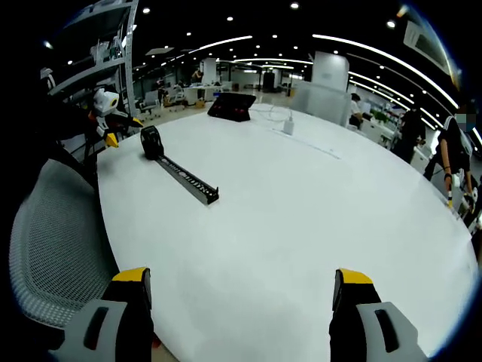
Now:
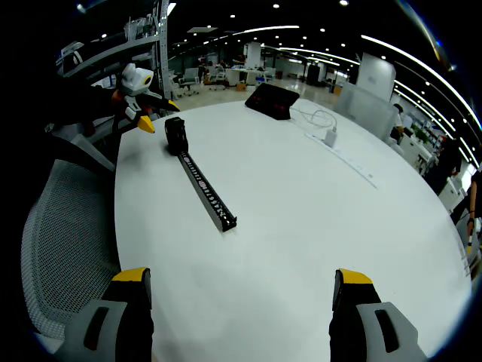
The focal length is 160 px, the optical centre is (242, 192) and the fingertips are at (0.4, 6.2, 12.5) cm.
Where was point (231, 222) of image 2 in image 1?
[214, 194]
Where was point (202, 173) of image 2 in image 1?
[181, 166]
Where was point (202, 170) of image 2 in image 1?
[180, 165]
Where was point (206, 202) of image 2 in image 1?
[189, 185]
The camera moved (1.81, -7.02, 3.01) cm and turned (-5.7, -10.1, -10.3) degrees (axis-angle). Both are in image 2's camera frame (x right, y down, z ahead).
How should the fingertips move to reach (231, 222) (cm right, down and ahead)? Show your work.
Same point in image 1: (214, 194)
Lens distortion: small
Corrected for the turn = (214, 194) rotated by (5.7, 10.1, 10.3) degrees = (244, 176)
Shift in y = 176 - 222 = -46 px
Pixels from centre = 176 - 192 = -16 px
Depth = (focal length · move down - pixels from centre · move ahead) / shift = (160 · (-7.02) - (-16) · 3.01) / (-46) = (-1123.2 - (-48.16)) / (-46) = -1075.04 / (-46) = 23.4 cm
Right of the camera = (x - centre x) · depth / focal length = (231 - 242) · 23.4 / 160 = -1.6 cm
Down from the camera = (y - centre y) · depth / focal length = (222 - 192) · 23.4 / 160 = 4.4 cm
From the fingertips = (right, down, depth) - fingertips = (-1.6, 4.4, 23.4) - (0.4, 6.2, 12.5) = (-2.0, -1.8, 10.9) cm
Between the fingers? no
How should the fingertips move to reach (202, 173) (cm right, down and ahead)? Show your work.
Same point in image 1: (181, 166)
Lens distortion: too large to triangulate
Estimated depth ≈ 32.2 cm
Right of the camera ≈ -8.2 cm
Down from the camera ≈ -3.9 cm
From the fingertips = (right, down, depth) - fingertips = (-8.2, -3.9, 32.2) - (0.4, 6.2, 12.5) = (-8.6, -10.1, 19.7) cm
Between the fingers? no
